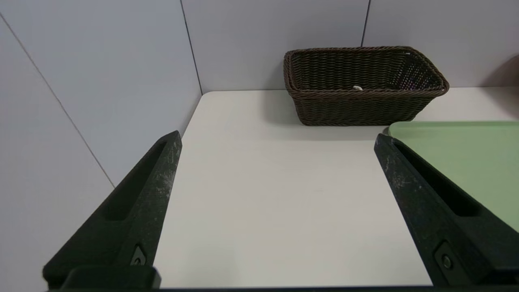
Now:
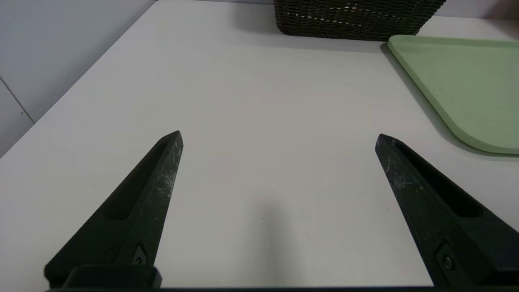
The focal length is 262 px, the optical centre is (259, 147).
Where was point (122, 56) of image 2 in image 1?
[187, 158]
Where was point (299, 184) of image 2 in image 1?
[313, 271]
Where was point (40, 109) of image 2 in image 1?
hidden
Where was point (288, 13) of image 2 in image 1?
[306, 110]
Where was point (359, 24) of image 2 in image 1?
[364, 116]
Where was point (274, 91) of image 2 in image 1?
[296, 187]
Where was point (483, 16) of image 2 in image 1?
[482, 84]
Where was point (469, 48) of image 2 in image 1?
[461, 128]
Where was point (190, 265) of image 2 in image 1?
out of view
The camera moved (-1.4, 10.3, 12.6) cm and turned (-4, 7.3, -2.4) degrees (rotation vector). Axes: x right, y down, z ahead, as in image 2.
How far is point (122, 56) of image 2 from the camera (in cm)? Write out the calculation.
In image 1: (187, 158)
Lens distortion: small
With the camera's turn undone = (187, 158) rotated by (4, -7.3, 2.4) degrees = (150, 136)
Parallax in y = 136 - 56 = 80 px
Pixels from centre = 136 - 147 = -11 px
Depth = (focal length · move down - pixels from centre · move ahead) / parallax = (262 · 10.3 - (-11) · 12.6) / 80 = (2698.6 - (-138.6)) / 80 = 2837.2 / 80 = 35.5 cm
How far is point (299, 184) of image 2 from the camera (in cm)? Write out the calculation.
In image 1: (313, 271)
Lens distortion: small
With the camera's turn undone = (313, 271) rotated by (4, -7.3, 2.4) degrees = (273, 249)
Parallax in y = 249 - 184 = 65 px
Pixels from centre = 249 - 147 = 102 px
Depth = (focal length · move down - pixels from centre · move ahead) / parallax = (262 · 10.3 - 102 · 12.6) / 65 = (2698.6 - 1285.2) / 65 = 1413.4 / 65 = 21.7 cm
